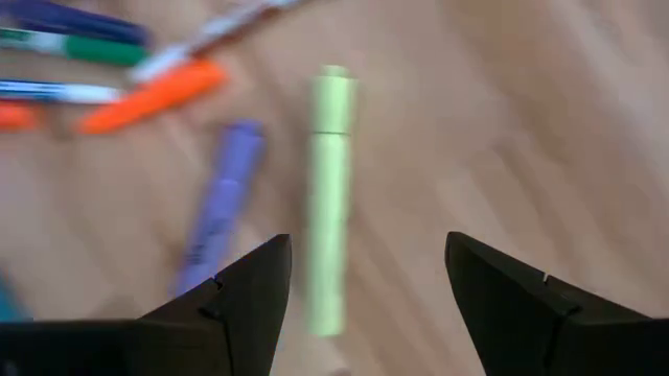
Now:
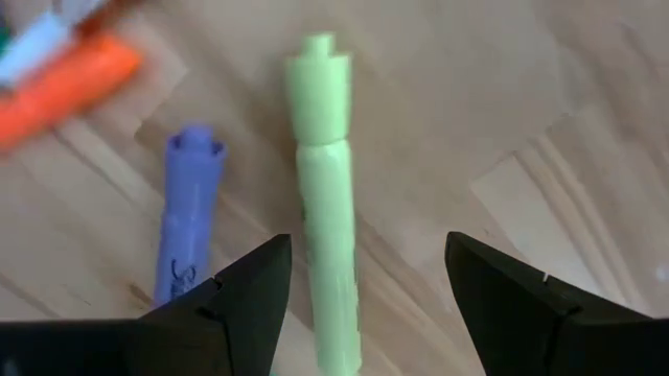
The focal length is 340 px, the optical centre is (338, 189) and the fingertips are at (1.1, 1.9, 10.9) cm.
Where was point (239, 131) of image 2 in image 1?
[276, 130]
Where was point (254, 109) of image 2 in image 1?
[289, 116]
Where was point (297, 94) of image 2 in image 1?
[315, 100]
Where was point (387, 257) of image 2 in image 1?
[370, 239]
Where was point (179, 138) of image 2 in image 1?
[236, 127]
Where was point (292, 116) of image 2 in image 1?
[310, 116]
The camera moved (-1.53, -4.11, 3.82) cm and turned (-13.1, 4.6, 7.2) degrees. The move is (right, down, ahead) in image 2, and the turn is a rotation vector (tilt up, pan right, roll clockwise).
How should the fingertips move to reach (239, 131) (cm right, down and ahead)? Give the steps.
Same point in image 1: (276, 130)
Lens distortion: small
With the camera's turn undone = (276, 130) rotated by (13.1, -4.6, -7.2) degrees = (229, 54)
Parallax in y = 54 - 131 = -77 px
Pixels from centre = 54 - 189 = -135 px
Depth = (focal length * move down - pixels from centre * move ahead) / parallax = (340 * (-4.11) - (-135) * 3.82) / (-77) = (-1397.4 - (-515.7)) / (-77) = -881.7 / (-77) = 11.5 cm
Right of the camera = (x - centre x) * depth / focal length = (239 - 338) * 11.5 / 340 = -3.3 cm
Down from the camera = (y - centre y) * depth / focal length = (131 - 189) * 11.5 / 340 = -2.0 cm
From the fingertips = (right, down, depth) - fingertips = (-3.3, -2.0, 11.5) - (1.1, 1.9, 10.9) = (-4.4, -3.9, 0.6) cm
Between the fingers? no
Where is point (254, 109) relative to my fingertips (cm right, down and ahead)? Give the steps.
Same point in image 1: (289, 116)
Lens distortion: small
With the camera's turn undone = (289, 116) rotated by (13.1, -4.6, -7.2) degrees = (241, 36)
Parallax in y = 36 - 109 = -73 px
Pixels from centre = 36 - 189 = -153 px
Depth = (focal length * move down - pixels from centre * move ahead) / parallax = (340 * (-4.11) - (-153) * 3.82) / (-73) = (-1397.4 - (-584.46)) / (-73) = -812.94 / (-73) = 11.1 cm
Right of the camera = (x - centre x) * depth / focal length = (254 - 338) * 11.1 / 340 = -2.7 cm
Down from the camera = (y - centre y) * depth / focal length = (109 - 189) * 11.1 / 340 = -2.6 cm
From the fingertips = (right, down, depth) - fingertips = (-2.7, -2.6, 11.1) - (1.1, 1.9, 10.9) = (-3.8, -4.5, 0.2) cm
Between the fingers? no
